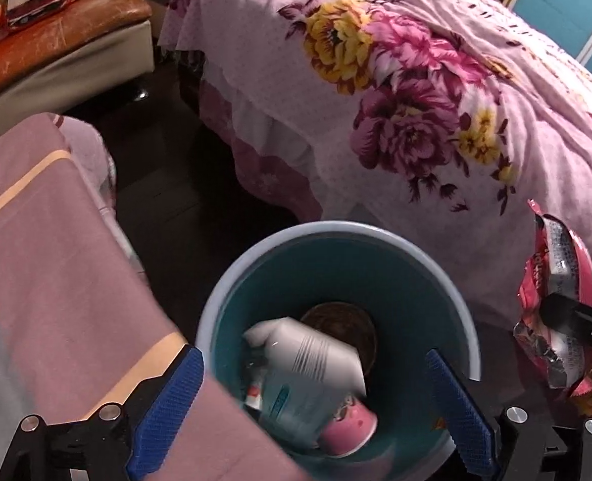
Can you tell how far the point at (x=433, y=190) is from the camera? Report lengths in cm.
About 29.4 centimetres.
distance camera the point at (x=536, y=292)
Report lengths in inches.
4.8 inches or so.
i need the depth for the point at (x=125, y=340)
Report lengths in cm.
Looks like 14.9 centimetres.
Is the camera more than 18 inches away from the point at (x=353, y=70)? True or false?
False
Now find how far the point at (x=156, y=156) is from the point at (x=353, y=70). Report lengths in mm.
About 807 millimetres.
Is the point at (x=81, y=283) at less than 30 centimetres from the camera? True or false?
True
